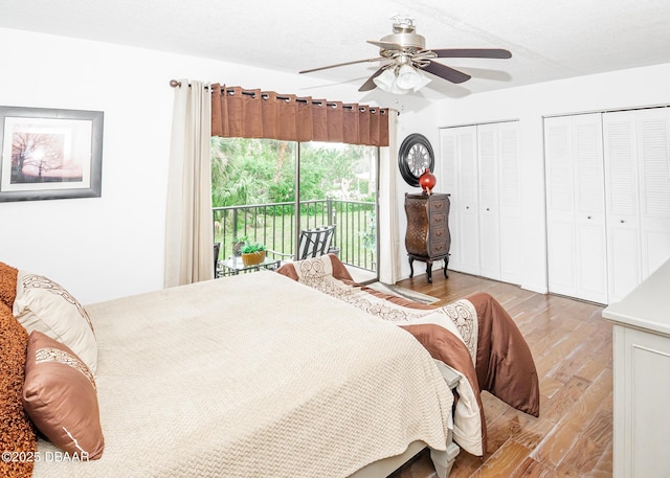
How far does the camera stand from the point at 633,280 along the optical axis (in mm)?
3969

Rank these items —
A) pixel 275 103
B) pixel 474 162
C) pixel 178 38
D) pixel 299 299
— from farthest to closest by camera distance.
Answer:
pixel 474 162 → pixel 275 103 → pixel 178 38 → pixel 299 299

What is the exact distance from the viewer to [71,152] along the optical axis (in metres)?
2.89

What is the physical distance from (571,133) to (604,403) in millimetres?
3100

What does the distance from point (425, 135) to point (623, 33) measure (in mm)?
2660

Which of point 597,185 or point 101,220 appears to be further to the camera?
point 597,185

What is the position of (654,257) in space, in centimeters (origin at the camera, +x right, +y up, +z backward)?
(323, -19, -383)

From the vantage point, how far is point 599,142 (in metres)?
4.11

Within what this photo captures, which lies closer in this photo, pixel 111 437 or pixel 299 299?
pixel 111 437

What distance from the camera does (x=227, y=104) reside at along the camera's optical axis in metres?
3.44

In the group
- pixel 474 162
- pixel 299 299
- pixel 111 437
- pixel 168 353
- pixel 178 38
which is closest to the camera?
pixel 111 437

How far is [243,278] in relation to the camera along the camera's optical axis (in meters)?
2.77

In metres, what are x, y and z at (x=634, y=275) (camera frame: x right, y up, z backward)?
(3.13, -0.38, -3.96)

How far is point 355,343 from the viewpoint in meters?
1.69

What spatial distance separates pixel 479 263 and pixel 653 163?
87.3 inches

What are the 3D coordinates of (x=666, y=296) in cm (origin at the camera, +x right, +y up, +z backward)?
(140, -24, -160)

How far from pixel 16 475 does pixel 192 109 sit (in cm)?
291

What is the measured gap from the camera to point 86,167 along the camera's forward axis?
9.68 ft

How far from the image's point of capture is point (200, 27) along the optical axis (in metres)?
2.72

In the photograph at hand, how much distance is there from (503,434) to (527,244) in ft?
10.4

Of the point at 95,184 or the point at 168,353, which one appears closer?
the point at 168,353

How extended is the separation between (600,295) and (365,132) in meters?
3.20

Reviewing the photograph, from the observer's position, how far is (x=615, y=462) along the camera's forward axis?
1.49 m
